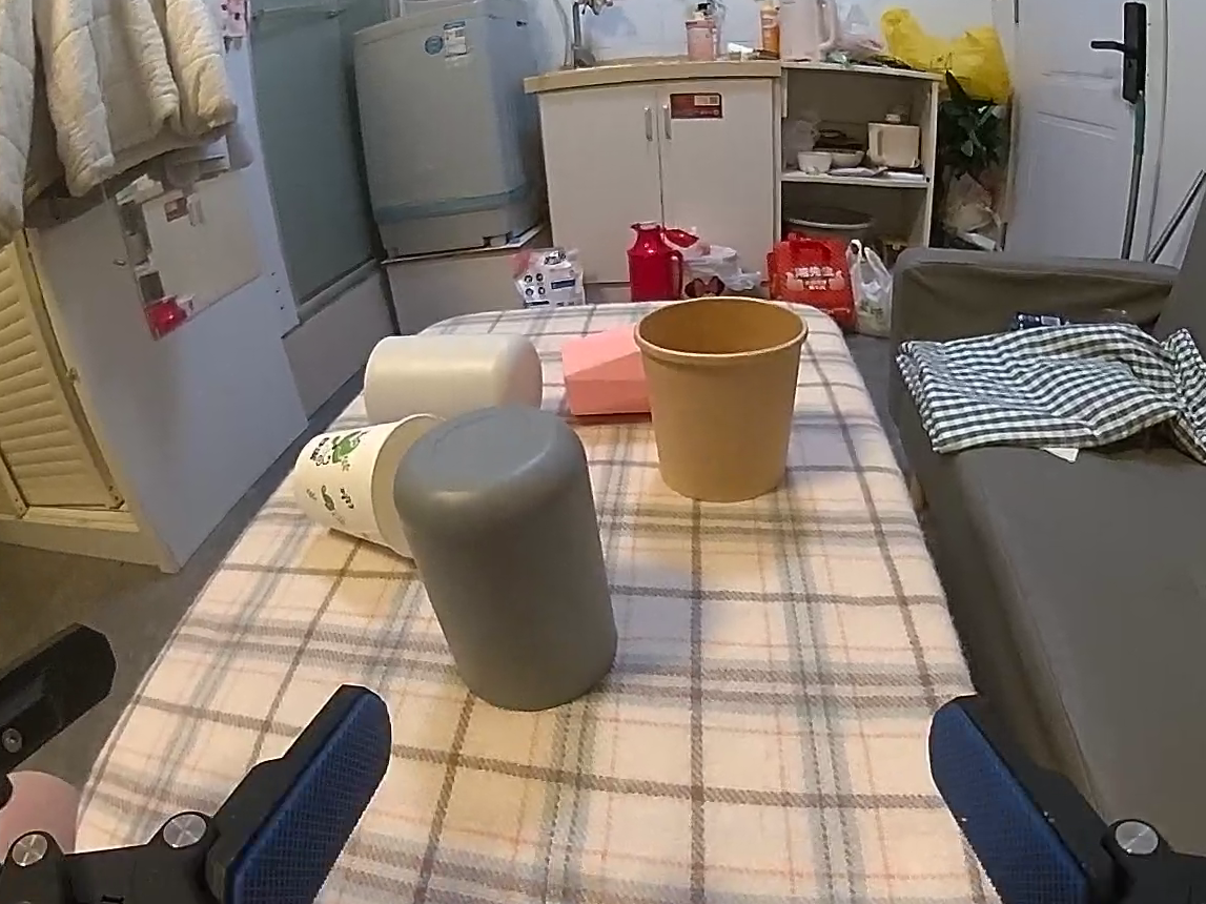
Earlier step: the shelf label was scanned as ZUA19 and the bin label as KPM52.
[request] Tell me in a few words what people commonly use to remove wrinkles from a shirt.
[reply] A hot iron
[request] Looking at the brown paper cup @ (722, 396), how wide is it (centimetres)?
[reply] 7.4 cm.
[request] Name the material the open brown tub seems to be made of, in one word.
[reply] Paper
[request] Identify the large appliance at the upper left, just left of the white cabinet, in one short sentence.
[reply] It is a washing machine.
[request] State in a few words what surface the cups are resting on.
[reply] A table with a plaid tablecloth
[request] Estimate the distance that separates the plain white cup @ (454, 375) and the checked cloth @ (1075, 386). I need it in centimetres.
[reply] 82.3 cm.
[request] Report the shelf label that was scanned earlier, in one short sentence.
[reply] The shelf label was ZUA19.
[request] Which has the larger depth value, the brown paper cup @ (722, 396) or the plain white cup @ (454, 375)?
[reply] The plain white cup.
